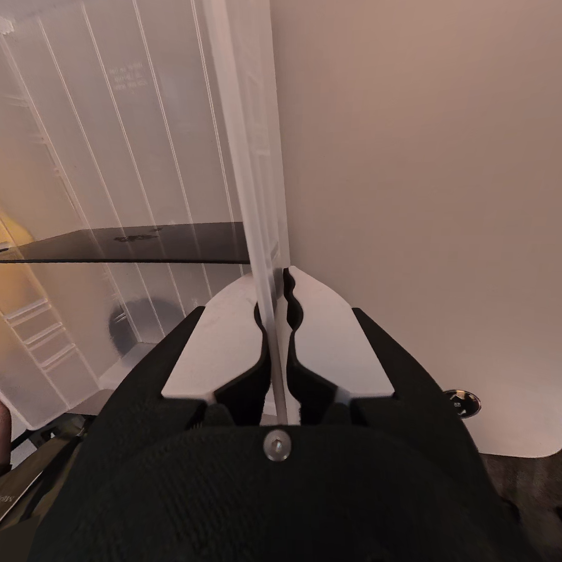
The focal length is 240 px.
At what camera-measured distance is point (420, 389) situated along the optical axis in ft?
0.215

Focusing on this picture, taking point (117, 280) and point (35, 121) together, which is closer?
point (35, 121)

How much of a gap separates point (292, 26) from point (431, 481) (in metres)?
0.213

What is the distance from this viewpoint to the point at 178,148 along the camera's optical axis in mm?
162

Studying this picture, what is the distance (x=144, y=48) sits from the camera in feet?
0.432

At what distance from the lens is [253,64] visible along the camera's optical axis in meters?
0.079

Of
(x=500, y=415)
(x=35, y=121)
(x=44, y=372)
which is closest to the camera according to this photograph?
(x=35, y=121)

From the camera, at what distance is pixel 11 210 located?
175 mm

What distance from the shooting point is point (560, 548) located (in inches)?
46.59

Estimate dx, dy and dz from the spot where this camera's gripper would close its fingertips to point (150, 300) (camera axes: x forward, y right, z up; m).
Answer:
(0.076, -0.121, -0.025)

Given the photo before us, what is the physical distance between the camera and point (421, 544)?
0.125 ft

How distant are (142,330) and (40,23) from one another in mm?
224

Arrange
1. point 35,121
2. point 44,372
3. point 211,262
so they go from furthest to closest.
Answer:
point 44,372 > point 35,121 > point 211,262

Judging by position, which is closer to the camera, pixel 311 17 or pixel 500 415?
pixel 311 17

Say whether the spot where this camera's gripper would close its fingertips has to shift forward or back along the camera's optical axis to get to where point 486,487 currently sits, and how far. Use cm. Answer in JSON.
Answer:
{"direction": "back", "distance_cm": 9.8}

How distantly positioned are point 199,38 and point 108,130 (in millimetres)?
84

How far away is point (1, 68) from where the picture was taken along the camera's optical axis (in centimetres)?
14.4

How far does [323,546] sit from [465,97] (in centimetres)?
19.9

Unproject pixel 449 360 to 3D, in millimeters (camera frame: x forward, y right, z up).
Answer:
(198, 142, -67)

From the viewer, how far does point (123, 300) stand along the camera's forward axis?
0.749 ft

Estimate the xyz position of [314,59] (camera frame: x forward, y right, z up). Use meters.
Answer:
(0.144, 0.020, 0.135)

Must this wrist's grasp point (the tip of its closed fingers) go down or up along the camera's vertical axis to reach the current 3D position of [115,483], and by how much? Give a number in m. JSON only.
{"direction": "down", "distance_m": 0.045}

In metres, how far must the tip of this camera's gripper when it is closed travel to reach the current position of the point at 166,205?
0.107

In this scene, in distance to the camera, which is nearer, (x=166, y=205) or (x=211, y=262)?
(x=211, y=262)

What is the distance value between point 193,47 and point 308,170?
93 mm

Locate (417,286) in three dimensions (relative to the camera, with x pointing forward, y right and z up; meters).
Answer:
(0.182, 0.106, -0.004)

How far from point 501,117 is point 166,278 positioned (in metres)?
0.253
